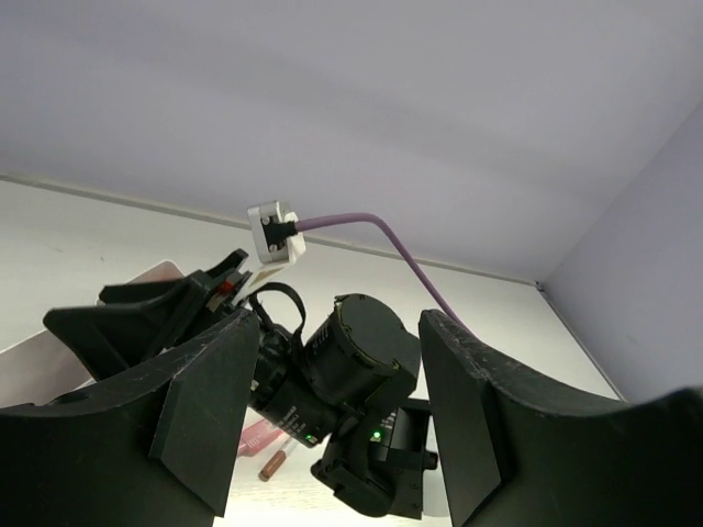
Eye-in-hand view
**Question:** What's the camera depth reading for the spot at (534, 160) (cm)? Reply in plain English.
**Answer:** The camera is 84.3 centimetres from the spot at (534, 160).

**Question:** Camera-to-brown stick @ (275, 462) range (cm)? Reply in plain English.
**Answer:** Depth: 45.1 centimetres.

**Question:** Checking: how far is the spot at (370, 74) from the spot at (41, 361) (cm)? Reply in plain English.
**Answer:** Best guess: 57.3 centimetres.

**Question:** distance camera the spot at (370, 74)
Report lengths in cm. Reply in plain English.
**Answer:** Roughly 66.8 centimetres.

**Question:** I want the one farther from the camera, the spot at (662, 96) or the spot at (208, 323). Reply in plain English.
**Answer:** That would be the spot at (662, 96).

**Question:** how much further back is the spot at (41, 361) compared to the spot at (173, 484)
Report lengths in cm. Reply in plain English.
**Answer:** The spot at (41, 361) sits 25.4 centimetres further back.

